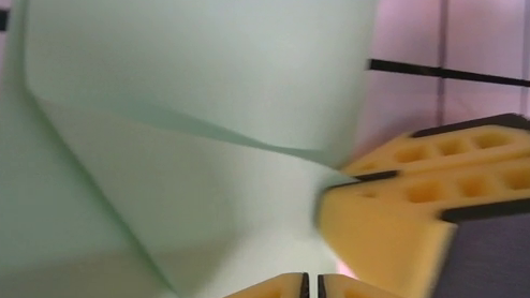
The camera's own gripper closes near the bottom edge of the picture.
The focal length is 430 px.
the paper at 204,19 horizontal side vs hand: Left.
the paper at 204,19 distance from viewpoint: 0.099 m.
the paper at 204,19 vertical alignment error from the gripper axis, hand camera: Up: 0.053 m.
